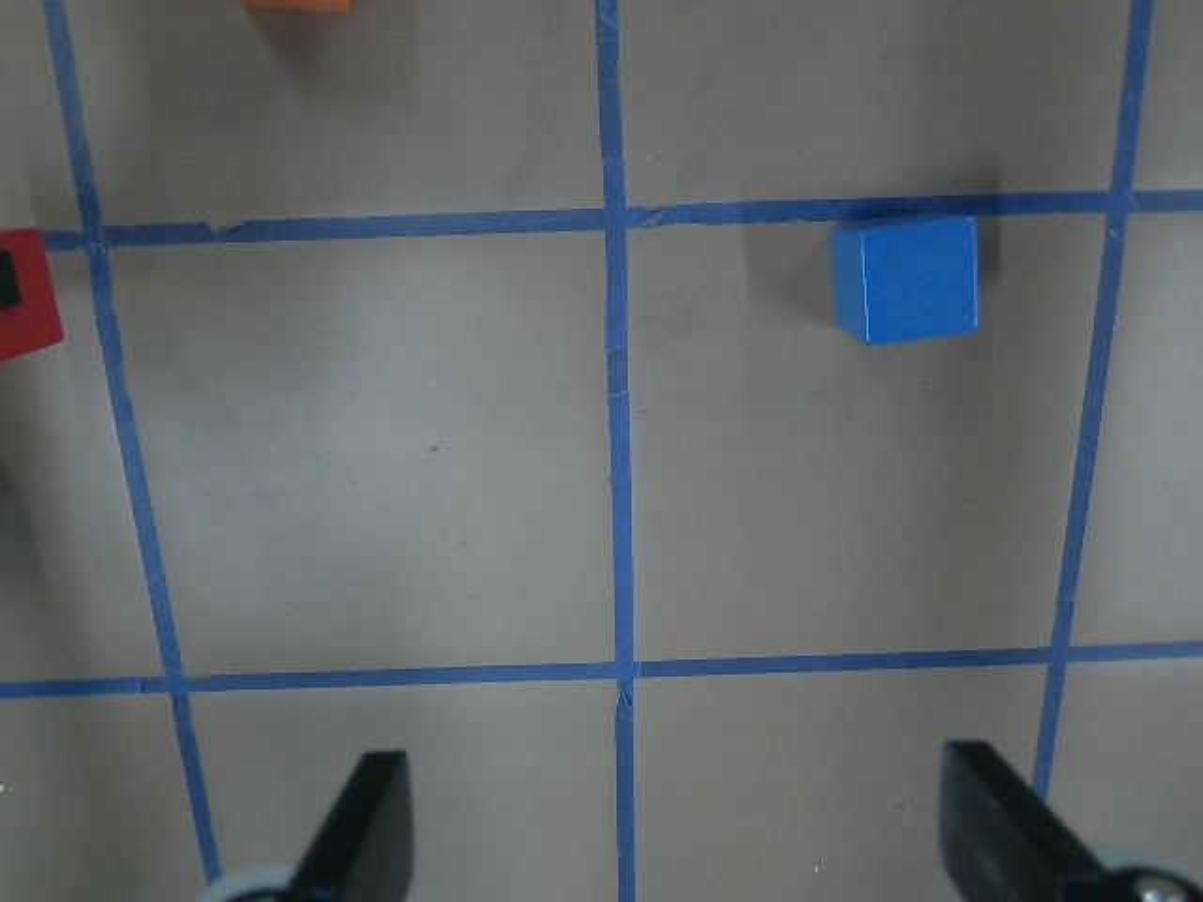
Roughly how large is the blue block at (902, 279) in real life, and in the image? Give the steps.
Physical size ≈ 6.2 cm
Endpoints: (834, 285), (977, 274)
Apparent size = √((977 − 834)² + (285 − 274)²) = 143 px
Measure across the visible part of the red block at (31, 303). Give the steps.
Physical size ≈ 5.1 cm
Endpoints: (31, 230), (31, 350)
Apparent size = 350 − 230 = 120 px
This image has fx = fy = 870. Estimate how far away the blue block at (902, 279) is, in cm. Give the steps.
Depth = focal length × physical size / apparent size = 870 × 6.2 / 143 = 37.7 cm
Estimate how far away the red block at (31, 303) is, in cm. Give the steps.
Depth = focal length × physical size / apparent size = 870 × 5.1 / 120 = 37.0 cm
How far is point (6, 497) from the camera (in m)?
0.445
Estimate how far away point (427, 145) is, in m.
0.400
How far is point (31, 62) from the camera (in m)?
0.388
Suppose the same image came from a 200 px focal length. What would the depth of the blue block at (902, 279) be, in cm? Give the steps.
Depth = focal length × physical size / apparent size = 200 × 6.2 / 143 = 8.7 cm
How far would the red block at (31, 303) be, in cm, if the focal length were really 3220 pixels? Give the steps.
Depth = focal length × physical size / apparent size = 3220 × 5.1 / 120 = 136.8 cm
